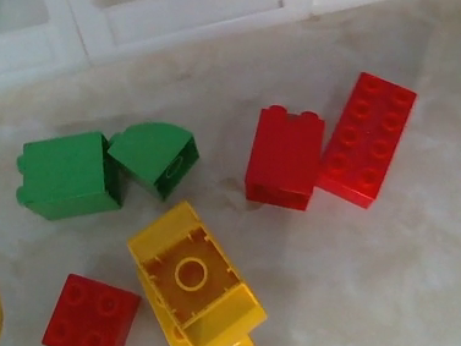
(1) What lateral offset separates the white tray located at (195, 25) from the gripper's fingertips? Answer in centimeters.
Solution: Left by 2.3 cm
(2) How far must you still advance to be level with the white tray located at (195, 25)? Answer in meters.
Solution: Approx. 0.179 m
